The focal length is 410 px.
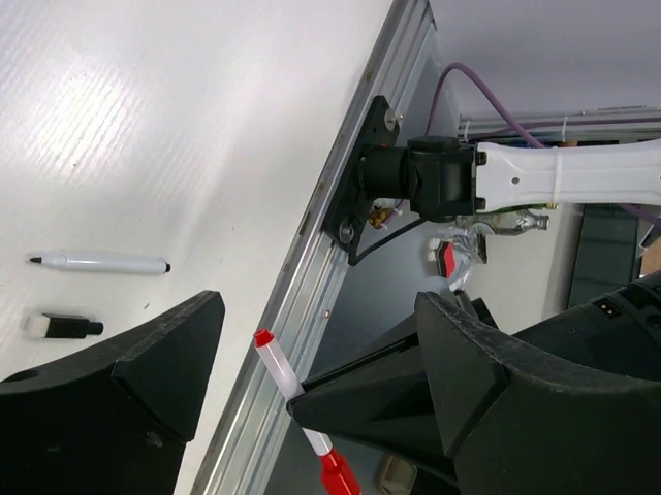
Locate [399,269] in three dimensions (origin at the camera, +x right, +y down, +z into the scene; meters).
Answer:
(0.105, 0.026, 0.647)

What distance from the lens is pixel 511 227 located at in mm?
767

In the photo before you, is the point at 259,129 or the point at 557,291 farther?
the point at 557,291

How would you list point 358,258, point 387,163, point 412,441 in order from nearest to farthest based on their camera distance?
point 412,441
point 387,163
point 358,258

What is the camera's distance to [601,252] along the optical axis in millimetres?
2321

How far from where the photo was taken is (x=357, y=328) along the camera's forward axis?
561 mm

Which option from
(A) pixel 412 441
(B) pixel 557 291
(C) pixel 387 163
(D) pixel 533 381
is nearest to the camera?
(D) pixel 533 381

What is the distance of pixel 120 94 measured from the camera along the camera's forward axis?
25.4 centimetres

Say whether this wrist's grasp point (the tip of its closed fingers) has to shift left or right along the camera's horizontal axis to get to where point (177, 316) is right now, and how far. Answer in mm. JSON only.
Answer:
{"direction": "left", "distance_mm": 38}

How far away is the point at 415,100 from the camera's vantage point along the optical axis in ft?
2.000

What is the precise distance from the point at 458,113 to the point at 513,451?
2.539ft

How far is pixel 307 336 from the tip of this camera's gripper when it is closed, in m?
0.322

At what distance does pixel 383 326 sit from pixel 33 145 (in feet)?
1.657

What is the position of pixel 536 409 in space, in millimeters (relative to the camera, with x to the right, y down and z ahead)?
(31, 24, 61)

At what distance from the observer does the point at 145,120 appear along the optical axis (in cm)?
27.0

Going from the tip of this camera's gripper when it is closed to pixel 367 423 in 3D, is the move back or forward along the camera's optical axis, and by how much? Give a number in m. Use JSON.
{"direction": "forward", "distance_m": 0.031}

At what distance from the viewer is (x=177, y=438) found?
10.6 centimetres

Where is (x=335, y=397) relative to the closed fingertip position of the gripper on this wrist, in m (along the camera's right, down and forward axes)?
(0.007, 0.048, 0.029)

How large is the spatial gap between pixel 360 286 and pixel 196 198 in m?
0.290

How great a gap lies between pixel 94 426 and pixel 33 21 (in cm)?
24.0

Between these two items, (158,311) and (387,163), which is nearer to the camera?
(158,311)

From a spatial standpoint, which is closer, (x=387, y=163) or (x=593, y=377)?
(x=593, y=377)

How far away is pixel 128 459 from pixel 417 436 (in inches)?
5.11

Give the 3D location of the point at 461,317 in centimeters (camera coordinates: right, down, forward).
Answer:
(3.5, 1.7, 11.0)

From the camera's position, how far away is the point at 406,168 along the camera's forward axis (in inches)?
17.85

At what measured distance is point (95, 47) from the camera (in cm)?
23.9

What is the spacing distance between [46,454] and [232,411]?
1.130 feet
